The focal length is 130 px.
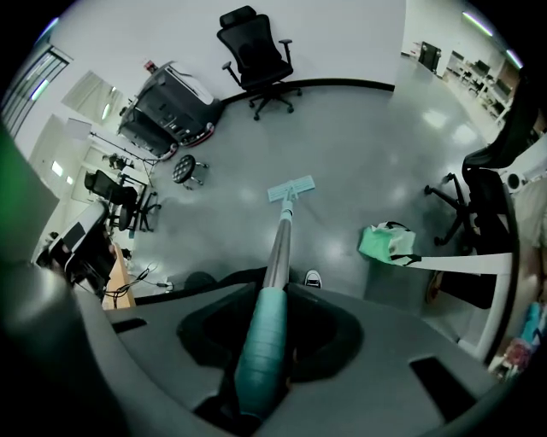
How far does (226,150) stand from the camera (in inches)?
50.51

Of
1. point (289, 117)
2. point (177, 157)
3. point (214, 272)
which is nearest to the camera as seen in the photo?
point (214, 272)

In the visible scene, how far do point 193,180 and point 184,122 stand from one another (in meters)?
0.789

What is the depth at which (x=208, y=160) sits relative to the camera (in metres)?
1.347

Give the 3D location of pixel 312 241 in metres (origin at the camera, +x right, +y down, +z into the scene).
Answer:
(0.256, 0.147, 0.831)

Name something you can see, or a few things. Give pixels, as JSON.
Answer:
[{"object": "flat mop", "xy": [277, 247]}]

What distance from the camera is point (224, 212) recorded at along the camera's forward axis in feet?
3.609

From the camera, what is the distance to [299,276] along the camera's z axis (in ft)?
2.638

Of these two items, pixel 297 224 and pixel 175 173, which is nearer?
pixel 297 224

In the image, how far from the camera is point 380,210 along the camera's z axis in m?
0.736

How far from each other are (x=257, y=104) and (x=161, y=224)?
80.54 inches

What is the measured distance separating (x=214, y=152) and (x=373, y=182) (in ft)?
5.359

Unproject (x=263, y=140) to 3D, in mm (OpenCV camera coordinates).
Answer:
(-101, -789, 1158)

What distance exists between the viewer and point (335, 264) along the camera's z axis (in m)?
0.755

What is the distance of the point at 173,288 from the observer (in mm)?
1099

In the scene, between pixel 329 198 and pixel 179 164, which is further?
pixel 179 164

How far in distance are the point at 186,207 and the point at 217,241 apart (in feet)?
2.056

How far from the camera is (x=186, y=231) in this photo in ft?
3.974
